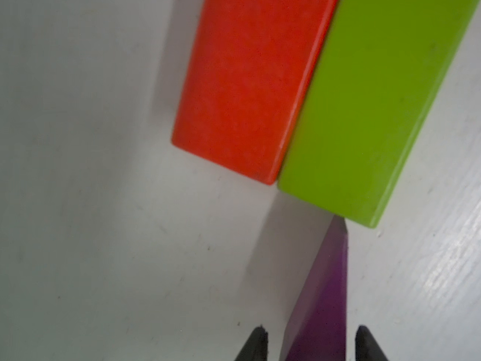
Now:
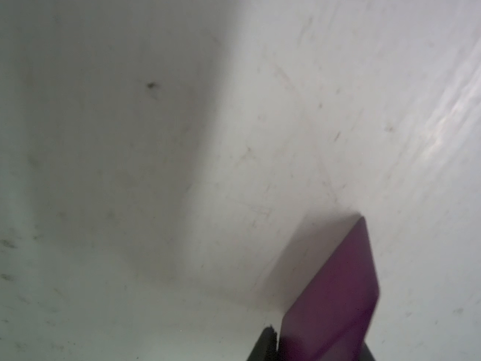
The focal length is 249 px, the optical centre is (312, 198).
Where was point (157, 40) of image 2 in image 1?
out of view
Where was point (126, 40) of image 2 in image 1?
out of view
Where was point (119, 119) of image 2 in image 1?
out of view
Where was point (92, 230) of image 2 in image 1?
out of view
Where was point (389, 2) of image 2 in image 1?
out of view
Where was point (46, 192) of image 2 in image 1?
out of view
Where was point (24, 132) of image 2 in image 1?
out of view
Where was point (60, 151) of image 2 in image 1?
out of view
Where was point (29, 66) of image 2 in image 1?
out of view
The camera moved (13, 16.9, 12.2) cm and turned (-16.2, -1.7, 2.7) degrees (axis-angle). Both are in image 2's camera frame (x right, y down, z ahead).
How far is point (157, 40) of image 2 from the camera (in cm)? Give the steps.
Match in image 1: out of view, so can't triangulate
Depth ≈ 6.0 cm
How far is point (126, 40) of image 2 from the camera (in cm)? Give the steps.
Match in image 1: out of view, so can't triangulate
Depth ≈ 6.0 cm
